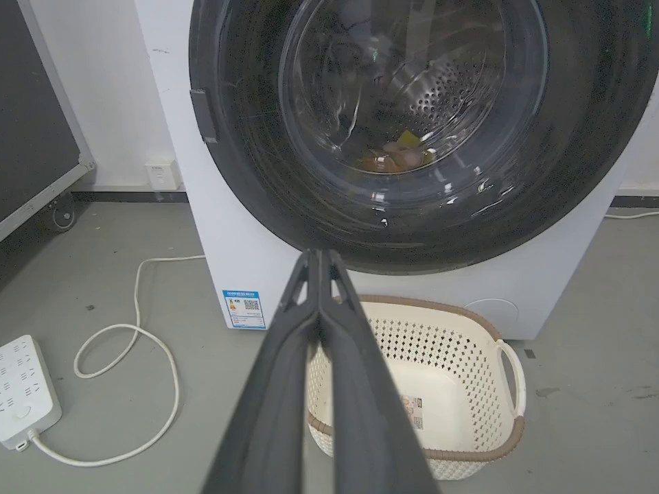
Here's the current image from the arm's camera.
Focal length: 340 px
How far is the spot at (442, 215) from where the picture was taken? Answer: approximately 46.3 cm
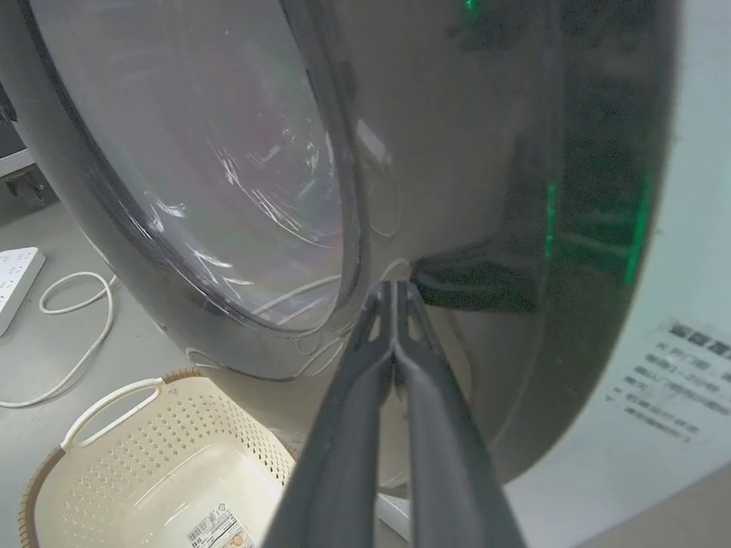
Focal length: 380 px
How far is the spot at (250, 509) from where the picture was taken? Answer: approximately 49.9 cm
